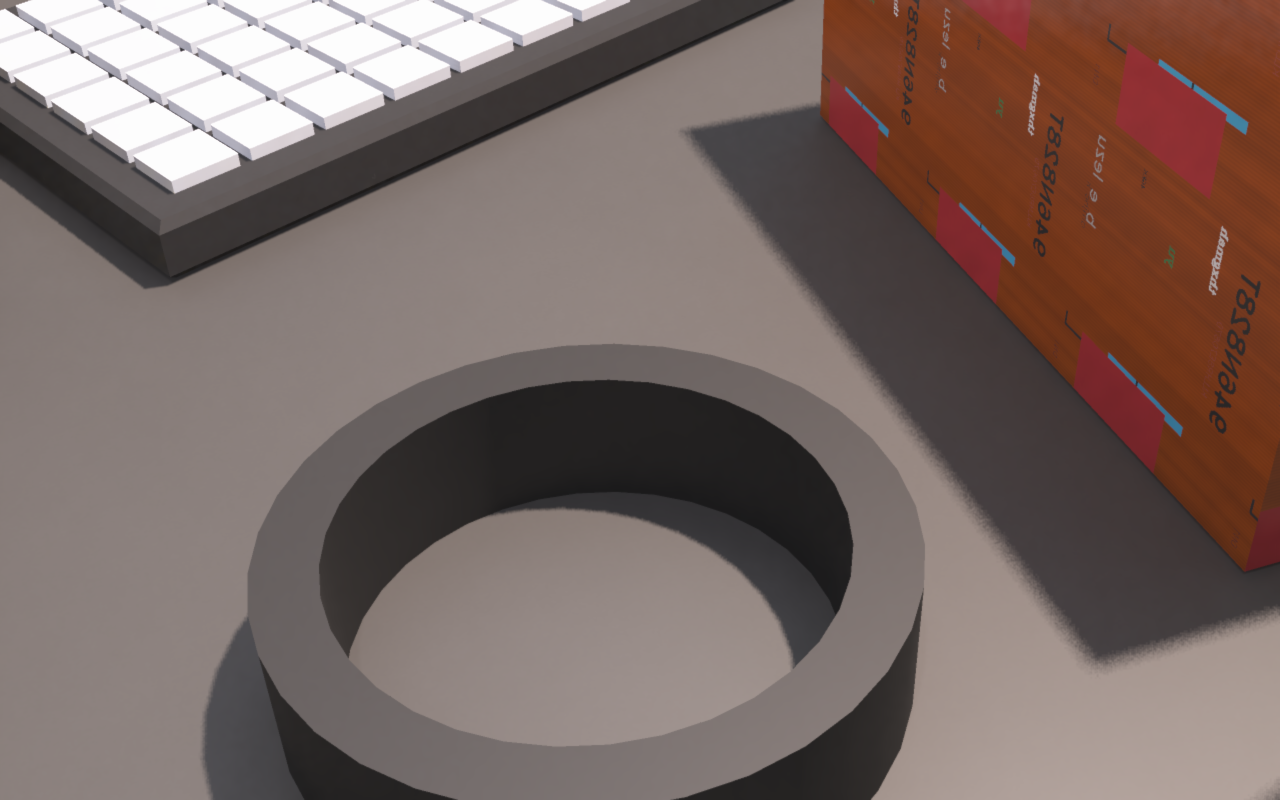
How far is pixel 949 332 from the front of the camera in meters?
0.305

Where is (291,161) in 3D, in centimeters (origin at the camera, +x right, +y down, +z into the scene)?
(-7.5, -5.1, 34.1)

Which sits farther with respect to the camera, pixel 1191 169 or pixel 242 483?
pixel 242 483

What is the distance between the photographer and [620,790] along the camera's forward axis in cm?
19.1

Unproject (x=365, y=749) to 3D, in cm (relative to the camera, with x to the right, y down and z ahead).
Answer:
(-3.4, 4.4, 19.8)

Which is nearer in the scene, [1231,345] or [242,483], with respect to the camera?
[1231,345]

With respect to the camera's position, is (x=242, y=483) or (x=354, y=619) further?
(x=242, y=483)

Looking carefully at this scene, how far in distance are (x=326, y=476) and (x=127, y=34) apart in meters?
0.199

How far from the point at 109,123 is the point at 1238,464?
9.68 inches

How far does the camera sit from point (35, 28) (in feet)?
1.317

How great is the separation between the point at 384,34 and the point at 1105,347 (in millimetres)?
195

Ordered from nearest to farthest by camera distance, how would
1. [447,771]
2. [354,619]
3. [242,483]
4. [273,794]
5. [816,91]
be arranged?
1. [447,771]
2. [273,794]
3. [354,619]
4. [242,483]
5. [816,91]

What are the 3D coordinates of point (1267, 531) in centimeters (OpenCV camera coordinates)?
(9.7, 2.0, 24.5)

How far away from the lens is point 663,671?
0.239 meters

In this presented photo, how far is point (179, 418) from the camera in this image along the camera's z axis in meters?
0.293

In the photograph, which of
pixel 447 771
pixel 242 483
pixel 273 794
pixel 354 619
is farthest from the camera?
pixel 242 483

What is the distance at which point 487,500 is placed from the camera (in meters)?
0.266

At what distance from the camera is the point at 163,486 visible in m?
0.278

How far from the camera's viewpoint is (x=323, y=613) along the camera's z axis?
8.56 inches

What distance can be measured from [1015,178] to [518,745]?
15.1 cm

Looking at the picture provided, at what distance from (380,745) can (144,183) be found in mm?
179

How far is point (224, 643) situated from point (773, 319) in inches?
4.85

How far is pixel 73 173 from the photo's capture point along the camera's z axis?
1.129ft
